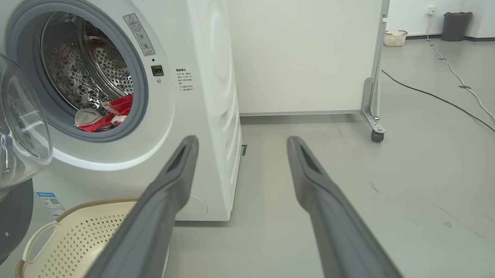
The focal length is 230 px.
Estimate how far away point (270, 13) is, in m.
0.859
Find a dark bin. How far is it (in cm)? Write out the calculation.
Pixel: (455, 25)
Edge pixels: (443, 24), (467, 27)
Size in pixels = √((467 - 443)² + (27 - 24)²) = 24 px
Physical size ≈ 24.2 cm
Distance from the camera = focal length · physical size / size in pixels = 230 · 24.2 / 24 = 231.9 cm
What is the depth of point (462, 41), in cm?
225.8
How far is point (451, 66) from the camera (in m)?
1.625
